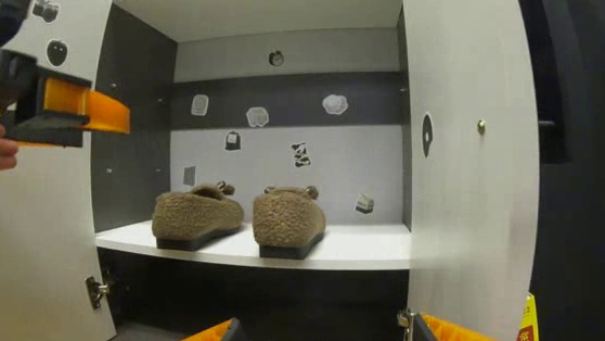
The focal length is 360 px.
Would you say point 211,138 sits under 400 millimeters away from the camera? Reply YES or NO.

NO

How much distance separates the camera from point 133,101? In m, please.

Roughly 0.561 meters.

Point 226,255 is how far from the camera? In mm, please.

Around 416 millimeters.

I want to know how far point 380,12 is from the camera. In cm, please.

It's about 56.1 centimeters away.

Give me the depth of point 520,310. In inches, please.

Close to 4.7 inches.

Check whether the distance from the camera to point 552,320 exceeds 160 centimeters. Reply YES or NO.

NO

